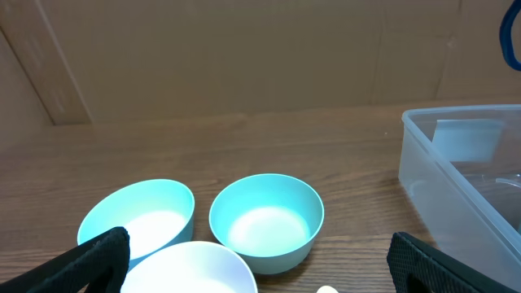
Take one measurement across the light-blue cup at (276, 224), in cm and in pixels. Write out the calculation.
True size: about 11.6 cm
Opposite edges: (232, 184), (308, 253)
Apparent size = sqrt((308 - 232)^2 + (253 - 184)^2) = 103 px
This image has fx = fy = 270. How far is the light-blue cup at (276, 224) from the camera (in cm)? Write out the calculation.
Distance from the camera = focal length * true size / apparent size = 270 * 11.6 / 103 = 30.4 cm
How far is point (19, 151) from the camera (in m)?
0.539
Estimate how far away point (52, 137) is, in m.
0.586
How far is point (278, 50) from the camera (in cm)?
54.3
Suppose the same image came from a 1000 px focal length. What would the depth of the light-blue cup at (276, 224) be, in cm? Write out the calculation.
Distance from the camera = focal length * true size / apparent size = 1000 * 11.6 / 103 = 112.6 cm
